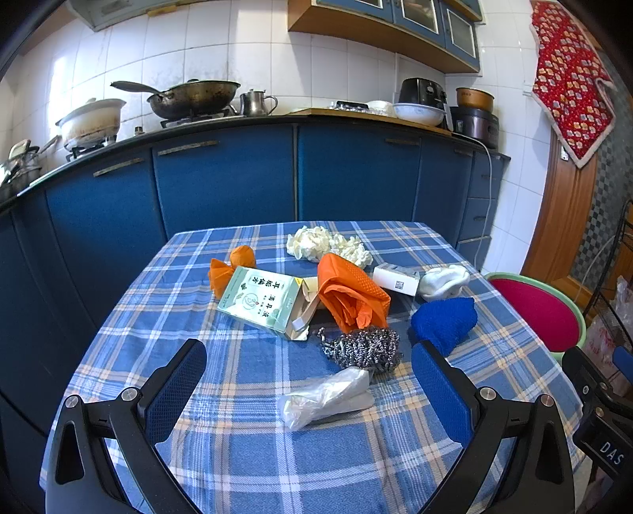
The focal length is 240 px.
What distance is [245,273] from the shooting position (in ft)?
0.861

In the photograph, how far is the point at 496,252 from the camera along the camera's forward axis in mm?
1209

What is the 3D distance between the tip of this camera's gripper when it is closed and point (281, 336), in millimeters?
109

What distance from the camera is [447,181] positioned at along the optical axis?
0.865 metres

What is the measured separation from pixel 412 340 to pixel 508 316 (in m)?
0.157

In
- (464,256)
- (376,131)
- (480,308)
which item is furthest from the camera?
(464,256)

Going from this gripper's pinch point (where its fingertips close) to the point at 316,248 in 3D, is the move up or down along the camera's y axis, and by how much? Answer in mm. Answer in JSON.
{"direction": "up", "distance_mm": 65}

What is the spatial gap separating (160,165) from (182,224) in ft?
0.575

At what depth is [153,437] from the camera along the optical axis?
52 millimetres

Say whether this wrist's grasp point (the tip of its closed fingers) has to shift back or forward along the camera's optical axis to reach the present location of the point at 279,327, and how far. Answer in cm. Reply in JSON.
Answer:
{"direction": "forward", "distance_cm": 9.0}

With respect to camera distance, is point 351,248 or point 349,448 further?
point 351,248

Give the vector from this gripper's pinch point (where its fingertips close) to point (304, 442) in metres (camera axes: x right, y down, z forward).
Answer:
(-0.005, 0.092, 0.016)

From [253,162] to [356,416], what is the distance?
1.978 feet

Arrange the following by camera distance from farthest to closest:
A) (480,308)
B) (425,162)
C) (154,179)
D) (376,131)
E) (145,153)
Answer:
(425,162)
(376,131)
(154,179)
(145,153)
(480,308)

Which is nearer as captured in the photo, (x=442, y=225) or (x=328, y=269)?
(x=328, y=269)

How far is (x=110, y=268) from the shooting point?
1.766ft

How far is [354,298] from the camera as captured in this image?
22.4 centimetres

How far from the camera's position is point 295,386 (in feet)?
0.630

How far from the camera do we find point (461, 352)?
0.680ft

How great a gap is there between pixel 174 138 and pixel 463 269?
0.648 m

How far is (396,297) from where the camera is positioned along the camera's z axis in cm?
29.1

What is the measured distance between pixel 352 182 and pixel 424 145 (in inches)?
13.42

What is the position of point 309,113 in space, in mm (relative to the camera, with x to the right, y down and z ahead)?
(-4, -397, 527)

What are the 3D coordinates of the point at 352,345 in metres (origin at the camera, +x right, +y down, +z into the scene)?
(0.034, 0.061, 0.188)

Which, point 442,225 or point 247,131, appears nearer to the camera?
point 247,131

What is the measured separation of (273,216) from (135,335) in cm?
51.6

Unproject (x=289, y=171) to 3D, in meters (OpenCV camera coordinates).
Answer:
(-0.058, -0.269, 0.631)
